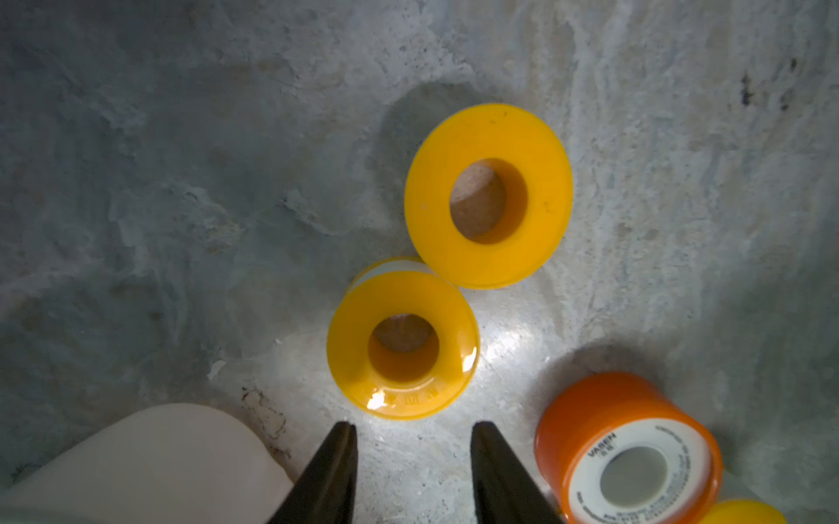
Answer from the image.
The actual distance between the orange plastic spool near (x=627, y=459) and the yellow roll near (x=403, y=386) is close to 110 mm.
The yellow roll near (x=403, y=386) is roughly 59 mm across.
